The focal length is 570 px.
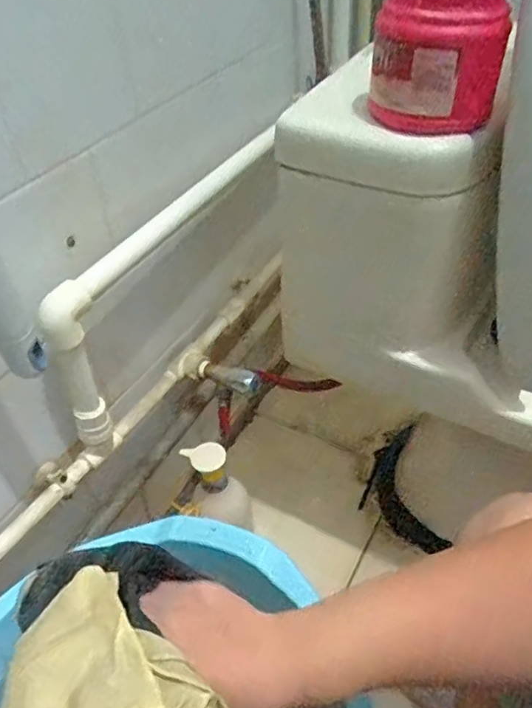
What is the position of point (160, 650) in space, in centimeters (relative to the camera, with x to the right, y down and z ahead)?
(-4.4, 12.5, 23.7)

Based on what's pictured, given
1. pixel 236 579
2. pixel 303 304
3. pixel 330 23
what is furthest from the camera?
pixel 330 23

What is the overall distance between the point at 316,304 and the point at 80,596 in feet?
1.335

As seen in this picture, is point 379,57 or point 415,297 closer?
point 379,57

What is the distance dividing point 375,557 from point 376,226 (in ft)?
1.795

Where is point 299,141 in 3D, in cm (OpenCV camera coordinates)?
(2.9, -18.3, 49.3)

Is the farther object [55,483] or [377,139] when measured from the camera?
[55,483]

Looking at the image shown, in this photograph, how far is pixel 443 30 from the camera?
409mm

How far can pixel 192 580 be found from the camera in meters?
0.366

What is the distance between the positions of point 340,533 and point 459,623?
33.66 inches

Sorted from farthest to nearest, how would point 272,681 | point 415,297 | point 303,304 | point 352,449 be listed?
point 352,449 → point 303,304 → point 415,297 → point 272,681

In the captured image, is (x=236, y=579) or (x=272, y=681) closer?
(x=272, y=681)

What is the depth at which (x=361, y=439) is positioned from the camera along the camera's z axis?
104.8 centimetres

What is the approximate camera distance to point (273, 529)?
2.791 ft

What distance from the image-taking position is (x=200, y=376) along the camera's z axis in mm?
763

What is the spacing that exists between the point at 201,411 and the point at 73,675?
59.6cm

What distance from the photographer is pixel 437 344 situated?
579 millimetres

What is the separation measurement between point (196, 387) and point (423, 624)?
532mm

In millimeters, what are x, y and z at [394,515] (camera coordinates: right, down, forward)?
(208, 262, 903)

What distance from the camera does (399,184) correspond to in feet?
1.534

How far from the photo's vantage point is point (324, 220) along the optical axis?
534mm

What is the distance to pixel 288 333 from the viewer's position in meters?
0.665

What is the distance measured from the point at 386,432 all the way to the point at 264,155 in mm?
633
